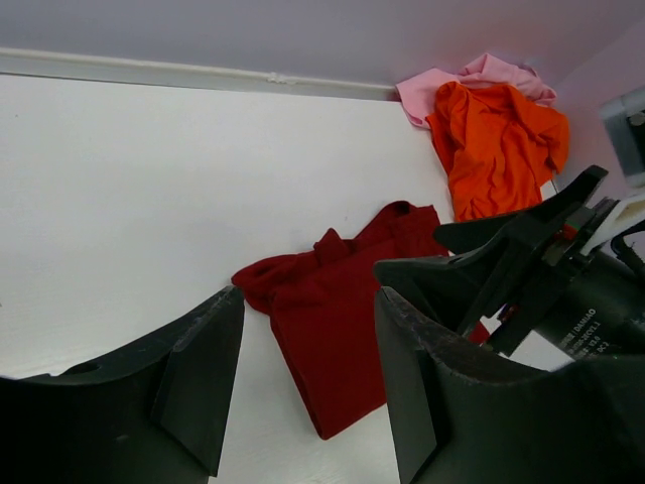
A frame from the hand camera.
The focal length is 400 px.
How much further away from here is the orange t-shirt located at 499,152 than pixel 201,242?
216 millimeters
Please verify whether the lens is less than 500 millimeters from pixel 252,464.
yes
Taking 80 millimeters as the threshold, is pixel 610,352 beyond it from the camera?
yes
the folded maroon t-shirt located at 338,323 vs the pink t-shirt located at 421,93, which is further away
the pink t-shirt
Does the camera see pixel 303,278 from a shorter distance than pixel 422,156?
yes
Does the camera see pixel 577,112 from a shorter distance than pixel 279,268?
no
